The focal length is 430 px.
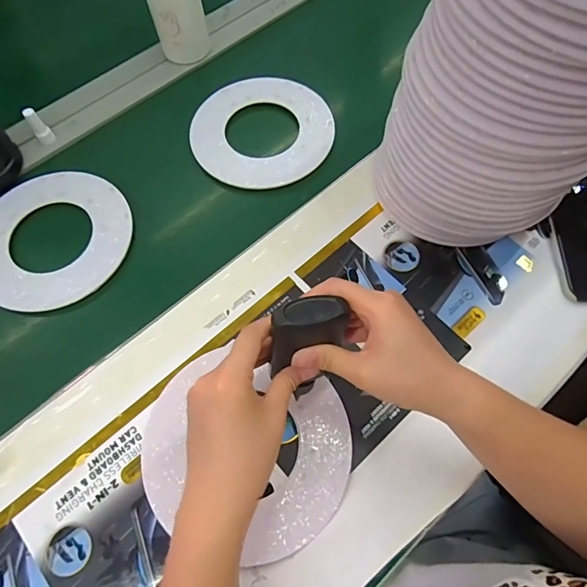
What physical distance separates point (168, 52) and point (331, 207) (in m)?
0.362

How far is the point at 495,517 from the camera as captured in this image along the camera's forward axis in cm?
49.1

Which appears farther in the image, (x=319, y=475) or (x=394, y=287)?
(x=394, y=287)

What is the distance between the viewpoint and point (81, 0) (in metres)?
1.020

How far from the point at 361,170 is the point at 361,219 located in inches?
2.35

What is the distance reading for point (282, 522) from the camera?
393 mm

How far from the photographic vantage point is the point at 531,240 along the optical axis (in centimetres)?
51.0

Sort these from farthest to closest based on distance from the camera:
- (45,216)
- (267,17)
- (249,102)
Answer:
1. (267,17)
2. (249,102)
3. (45,216)

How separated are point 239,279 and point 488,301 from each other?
0.283 meters

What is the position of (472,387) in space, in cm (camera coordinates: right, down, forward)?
(12.5, 6.6, 30.0)

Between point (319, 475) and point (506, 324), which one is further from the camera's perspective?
point (506, 324)

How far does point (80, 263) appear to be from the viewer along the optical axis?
1.689 feet

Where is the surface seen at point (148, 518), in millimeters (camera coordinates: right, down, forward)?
(-136, 211, 403)

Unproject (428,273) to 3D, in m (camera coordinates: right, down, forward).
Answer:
(0.154, -0.023, 0.493)

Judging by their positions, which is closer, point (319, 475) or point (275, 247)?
point (319, 475)

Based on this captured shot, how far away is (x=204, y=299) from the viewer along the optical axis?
0.494 m

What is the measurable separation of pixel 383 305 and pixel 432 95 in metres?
0.248

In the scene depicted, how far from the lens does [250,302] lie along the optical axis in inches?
19.31

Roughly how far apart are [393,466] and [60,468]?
1.066ft

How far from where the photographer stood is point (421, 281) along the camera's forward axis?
489mm

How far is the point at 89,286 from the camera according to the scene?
0.508m

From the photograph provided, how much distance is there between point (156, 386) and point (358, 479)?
22.4 cm

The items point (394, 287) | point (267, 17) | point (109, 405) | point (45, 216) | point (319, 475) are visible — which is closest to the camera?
point (319, 475)
